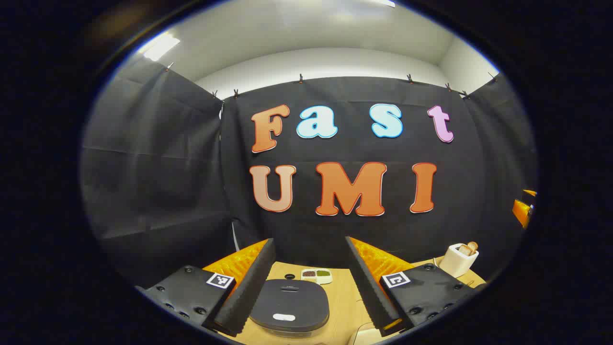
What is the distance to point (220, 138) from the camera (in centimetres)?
110.0

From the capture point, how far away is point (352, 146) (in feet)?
2.598

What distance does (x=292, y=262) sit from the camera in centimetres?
81.2

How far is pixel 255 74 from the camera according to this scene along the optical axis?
1.290 metres

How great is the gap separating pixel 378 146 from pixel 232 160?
39.54 inches

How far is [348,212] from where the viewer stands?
762 millimetres

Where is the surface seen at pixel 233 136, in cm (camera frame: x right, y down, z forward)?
(-55.3, -32.7, 105.8)

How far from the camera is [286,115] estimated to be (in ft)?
3.065

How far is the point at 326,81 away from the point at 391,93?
1.471 ft

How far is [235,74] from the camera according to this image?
4.261 ft

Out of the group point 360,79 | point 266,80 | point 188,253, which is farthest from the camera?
point 266,80

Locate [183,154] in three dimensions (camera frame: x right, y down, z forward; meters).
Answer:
(-0.742, -0.138, 0.703)

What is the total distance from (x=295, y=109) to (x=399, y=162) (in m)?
0.734

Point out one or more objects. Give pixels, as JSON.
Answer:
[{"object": "wooden table", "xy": [342, 306]}]

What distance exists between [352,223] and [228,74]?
2.125 meters

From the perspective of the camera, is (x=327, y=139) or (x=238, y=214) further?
(x=238, y=214)

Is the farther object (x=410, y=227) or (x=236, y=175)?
(x=236, y=175)

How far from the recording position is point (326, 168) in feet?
2.663
